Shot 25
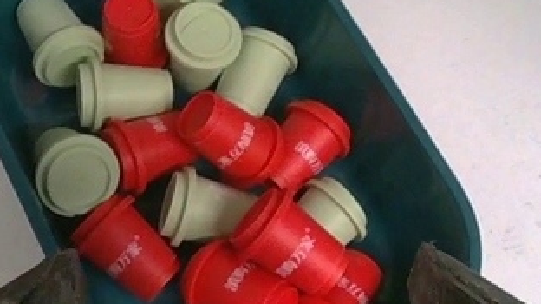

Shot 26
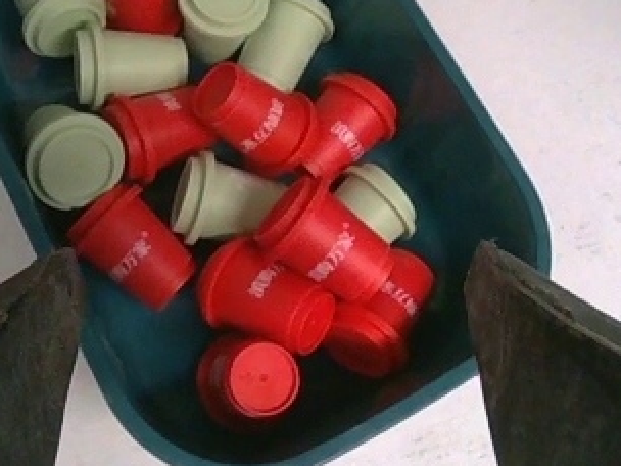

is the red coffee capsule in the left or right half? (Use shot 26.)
Left.
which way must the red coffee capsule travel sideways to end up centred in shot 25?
Right.
